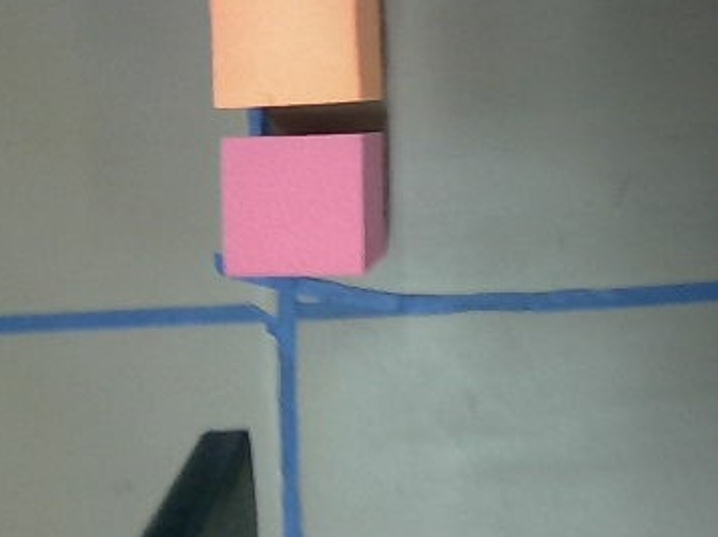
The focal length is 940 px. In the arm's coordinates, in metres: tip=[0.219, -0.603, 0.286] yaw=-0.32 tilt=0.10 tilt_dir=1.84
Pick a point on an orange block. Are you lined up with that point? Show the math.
Orange block: pixel (293, 13)
Going straight down, the gripper lands at: (542, 224)
Offset right in the image ≈ -0.099 m
Offset up in the image ≈ 0.095 m
Image right, in the arm's axes = (cos(yaw), sin(yaw)) = (cos(-0.32), sin(-0.32)) = (0.949, -0.315)
Image up, in the arm's axes = (-sin(yaw), cos(yaw)) = (0.315, 0.949)
Move = offset right × image right + offset up × image up = -0.099 × (0.949, -0.315) + 0.095 × (0.315, 0.949) = (-0.064, 0.121) m
Goal = tip + move = (0.219, -0.603) + (-0.064, 0.121) = (0.155, -0.482) m
Length of the move = √((-0.064)² + 0.121²) = 0.137 m
Lined up (within 0.02 m)? 0.137 ≥ 0.02, so no
